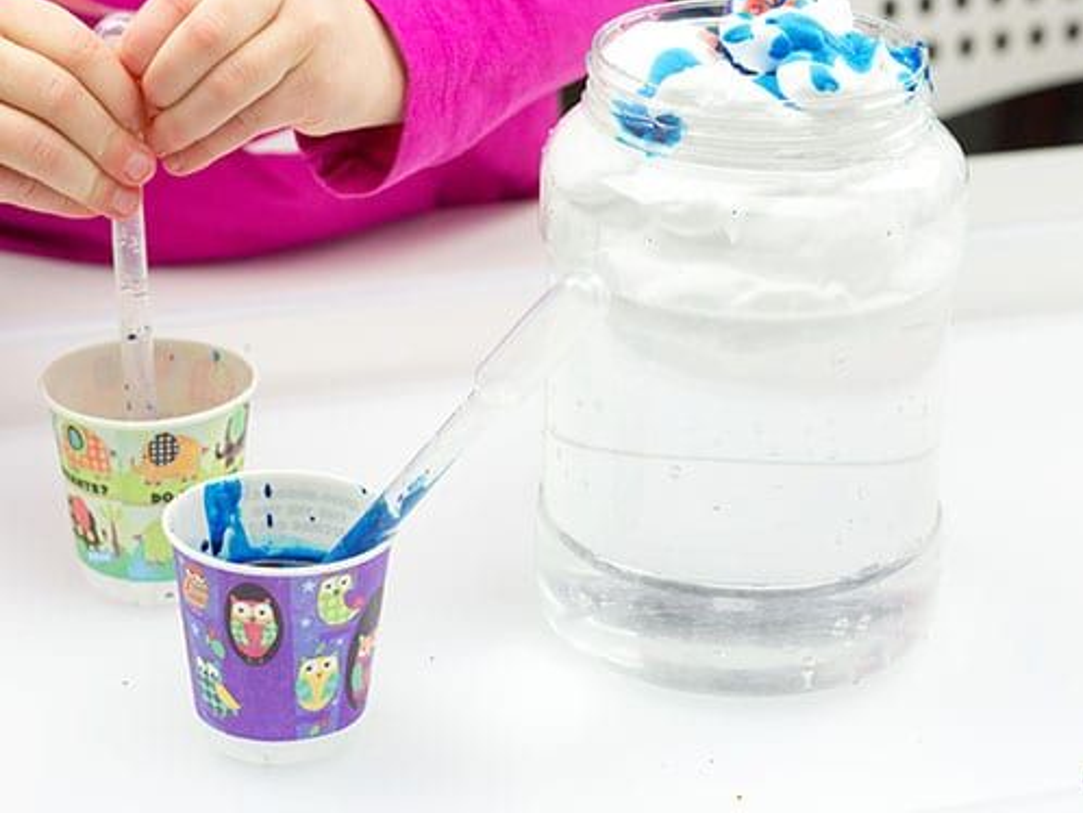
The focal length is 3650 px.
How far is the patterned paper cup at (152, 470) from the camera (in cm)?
96.6
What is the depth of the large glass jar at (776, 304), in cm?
93.5
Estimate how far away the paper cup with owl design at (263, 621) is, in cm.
89.7
